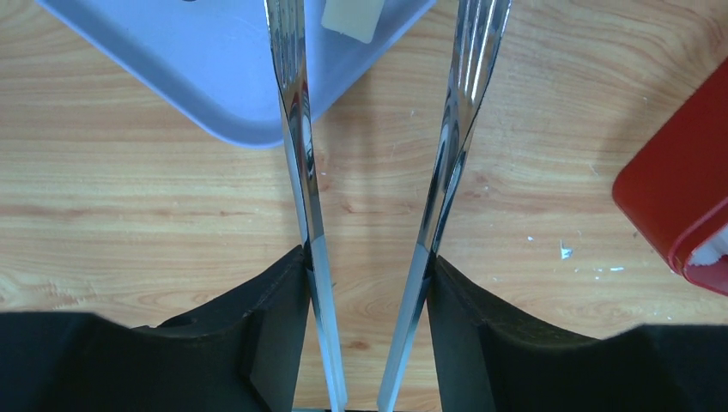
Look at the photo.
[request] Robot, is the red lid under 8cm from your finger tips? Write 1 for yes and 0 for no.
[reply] 0
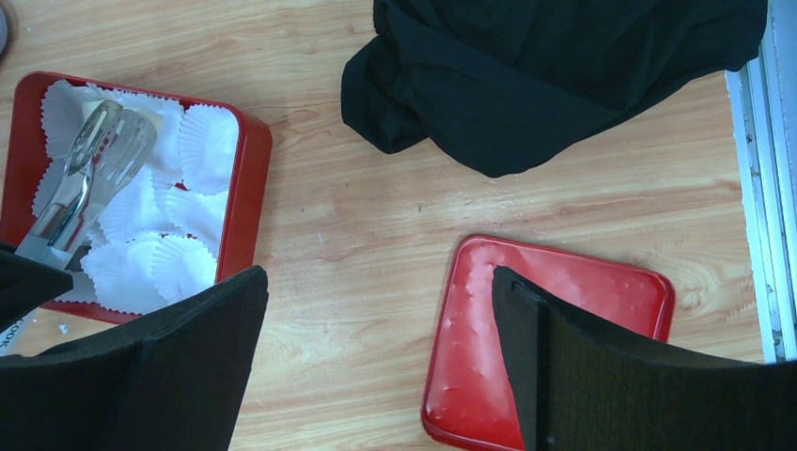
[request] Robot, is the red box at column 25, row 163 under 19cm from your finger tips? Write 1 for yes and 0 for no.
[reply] 0
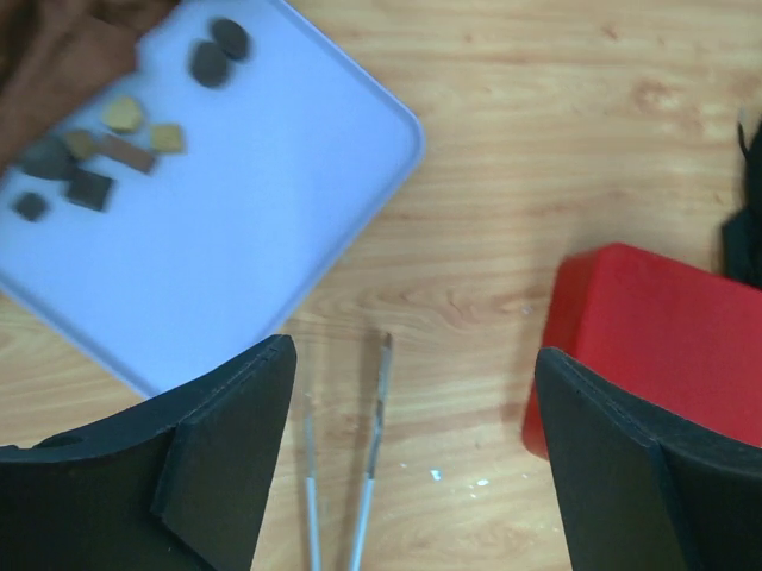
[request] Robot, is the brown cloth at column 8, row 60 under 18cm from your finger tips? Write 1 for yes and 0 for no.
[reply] 0
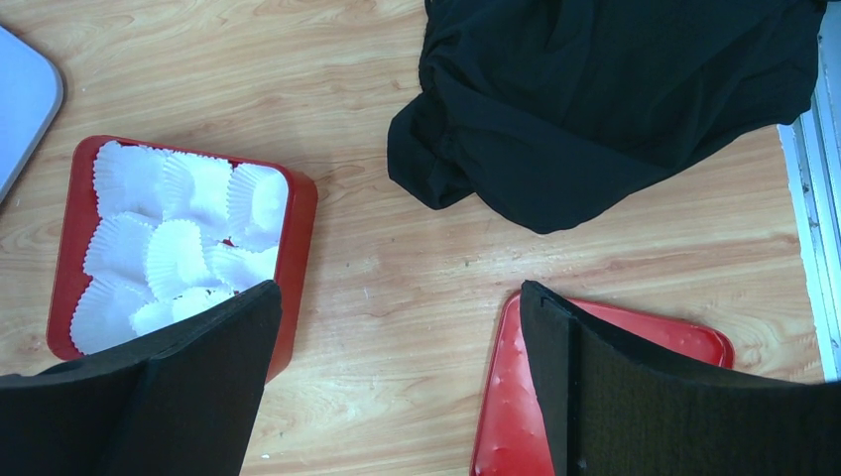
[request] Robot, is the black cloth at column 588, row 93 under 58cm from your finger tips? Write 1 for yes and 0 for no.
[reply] 1
